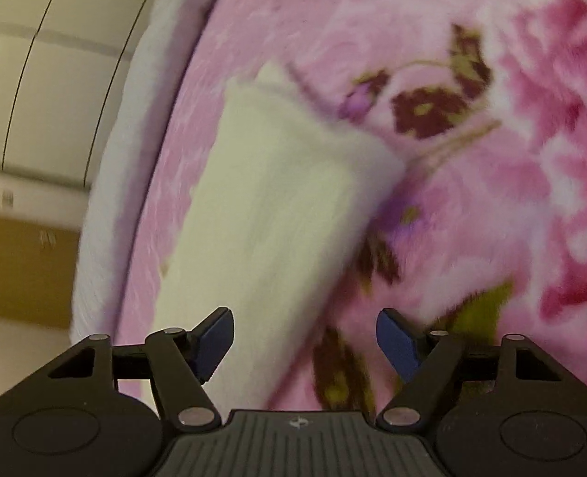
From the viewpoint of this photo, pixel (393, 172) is 15.6 centimetres away.
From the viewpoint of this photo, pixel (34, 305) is 185.7 centimetres away.
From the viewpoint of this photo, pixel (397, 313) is 13.4 centimetres away.
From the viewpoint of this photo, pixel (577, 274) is 8.1 centimetres away.
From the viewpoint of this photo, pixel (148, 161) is 83.2 centimetres away.
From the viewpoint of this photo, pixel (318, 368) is 18.2 centimetres away.
